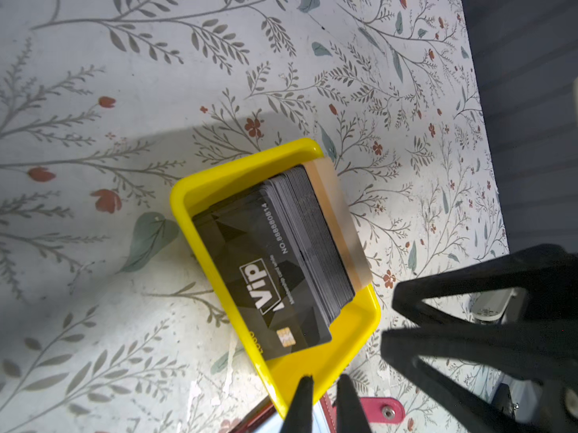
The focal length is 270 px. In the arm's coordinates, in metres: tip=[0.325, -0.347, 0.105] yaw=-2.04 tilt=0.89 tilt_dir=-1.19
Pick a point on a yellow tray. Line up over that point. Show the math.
Yellow tray: pixel (198, 193)
Spot straight below the gripper: (256, 362)
Error right in the picture ≈ -0.031 m
Error up in the picture ≈ 0.075 m
Picture right, in the arm's axes = (cos(yaw), sin(yaw)) = (cos(-2.04), sin(-2.04)) = (-0.452, -0.892)
Picture up, in the arm's axes = (-sin(yaw), cos(yaw)) = (0.892, -0.452)
Move = error right × picture right + error up × picture up = -0.031 × (-0.452, -0.892) + 0.075 × (0.892, -0.452) = (0.081, -0.006) m
New position = tip + move = (0.325, -0.347) + (0.081, -0.006) = (0.406, -0.353) m
Length of the move = √(0.081² + (-0.006)²) = 0.081 m
Already lined up (within 0.02 m)? 0.081 ≥ 0.02, so no
